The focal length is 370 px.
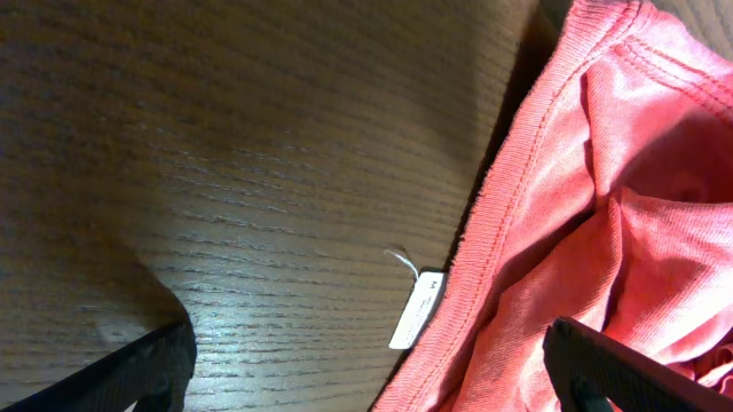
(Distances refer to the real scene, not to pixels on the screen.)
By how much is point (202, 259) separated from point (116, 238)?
0.062ft

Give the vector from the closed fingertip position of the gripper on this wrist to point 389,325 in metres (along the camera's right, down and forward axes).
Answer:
(0.008, 0.009, 0.039)

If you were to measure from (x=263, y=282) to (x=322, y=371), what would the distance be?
1.74 inches

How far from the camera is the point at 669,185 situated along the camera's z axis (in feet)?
0.428

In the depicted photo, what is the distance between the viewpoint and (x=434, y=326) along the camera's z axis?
139 millimetres

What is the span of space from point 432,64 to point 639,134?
0.076 m

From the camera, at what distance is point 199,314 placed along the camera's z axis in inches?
3.84

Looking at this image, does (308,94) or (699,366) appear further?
(699,366)

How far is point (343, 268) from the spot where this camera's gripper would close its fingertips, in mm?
26

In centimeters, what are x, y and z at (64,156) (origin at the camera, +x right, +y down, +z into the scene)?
(-6.0, -1.0, 7.2)

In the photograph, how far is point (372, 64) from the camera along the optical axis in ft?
0.313

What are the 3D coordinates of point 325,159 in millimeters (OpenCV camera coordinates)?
(-12, -13, 99)

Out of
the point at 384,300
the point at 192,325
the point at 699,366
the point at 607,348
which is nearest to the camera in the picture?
the point at 607,348

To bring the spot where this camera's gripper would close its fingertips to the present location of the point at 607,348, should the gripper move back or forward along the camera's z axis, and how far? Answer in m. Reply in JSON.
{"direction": "back", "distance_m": 0.021}

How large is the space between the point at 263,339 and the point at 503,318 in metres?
0.085

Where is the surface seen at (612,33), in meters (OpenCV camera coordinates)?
(0.064, -0.046, 0.097)

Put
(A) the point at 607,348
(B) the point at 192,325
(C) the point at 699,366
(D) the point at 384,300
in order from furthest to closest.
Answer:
(C) the point at 699,366 → (D) the point at 384,300 → (B) the point at 192,325 → (A) the point at 607,348

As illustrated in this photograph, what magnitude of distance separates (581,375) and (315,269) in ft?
0.235

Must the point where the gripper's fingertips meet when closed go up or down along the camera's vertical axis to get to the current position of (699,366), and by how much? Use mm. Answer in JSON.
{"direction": "down", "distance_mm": 84}

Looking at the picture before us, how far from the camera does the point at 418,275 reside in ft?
0.430

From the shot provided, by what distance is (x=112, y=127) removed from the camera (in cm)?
7.4

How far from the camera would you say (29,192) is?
0.072 meters

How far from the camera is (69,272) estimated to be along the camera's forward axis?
8.0 cm

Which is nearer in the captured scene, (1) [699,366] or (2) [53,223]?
(2) [53,223]

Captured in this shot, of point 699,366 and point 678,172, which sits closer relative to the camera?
point 678,172

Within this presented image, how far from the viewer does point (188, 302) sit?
95mm
